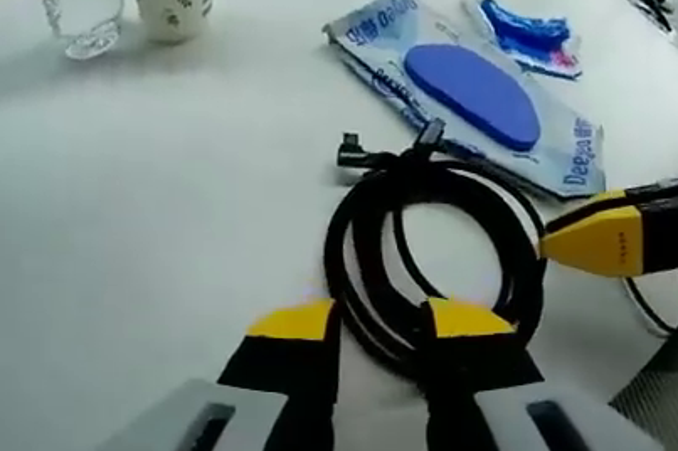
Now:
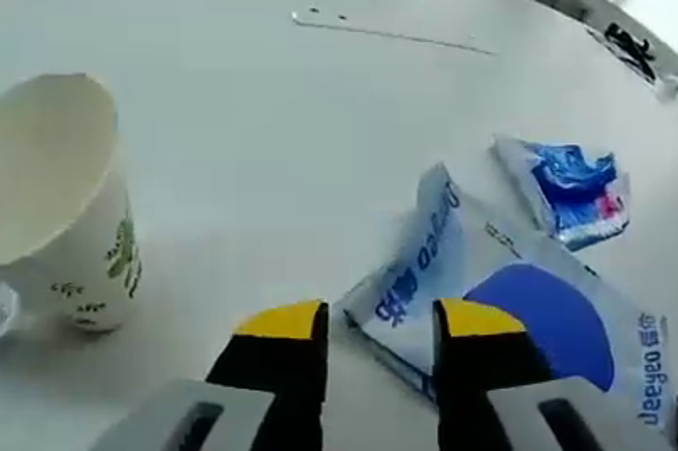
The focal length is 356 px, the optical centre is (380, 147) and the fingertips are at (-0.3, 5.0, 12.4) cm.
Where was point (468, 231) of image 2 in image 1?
[422, 21]
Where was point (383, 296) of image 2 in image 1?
[352, 27]
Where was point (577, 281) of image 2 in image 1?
[511, 74]
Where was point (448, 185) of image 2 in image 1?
out of view
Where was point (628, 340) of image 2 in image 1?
[561, 129]
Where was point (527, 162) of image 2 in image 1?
out of view
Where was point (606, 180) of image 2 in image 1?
[559, 37]
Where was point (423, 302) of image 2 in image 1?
[383, 44]
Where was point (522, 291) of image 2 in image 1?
[457, 59]
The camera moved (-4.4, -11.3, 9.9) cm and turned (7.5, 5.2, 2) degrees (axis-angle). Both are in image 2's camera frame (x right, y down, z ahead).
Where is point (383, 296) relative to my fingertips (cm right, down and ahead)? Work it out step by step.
Same point in image 1: (352, 27)
Lens distortion: too large to triangulate
Estimated depth: about 14.2 cm
Right of the camera: about 0.1 cm
Down from the camera: about 6.4 cm
Offset = (right, down, depth) - fingertips = (0.1, 6.4, 14.2) - (-0.3, 5.0, 12.4) = (0.4, 1.4, 1.8) cm
Would closing now pinch that exact spot? no
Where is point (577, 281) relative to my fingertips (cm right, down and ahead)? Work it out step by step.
Same point in image 1: (511, 74)
Lens distortion: too large to triangulate
Estimated depth: about 19.0 cm
Right of the camera: about 12.6 cm
Down from the camera: about 8.6 cm
Offset = (right, down, depth) - fingertips = (12.6, 8.6, 19.0) - (-0.3, 5.0, 12.4) = (12.9, 3.6, 6.6) cm
Would closing now pinch that exact spot? no
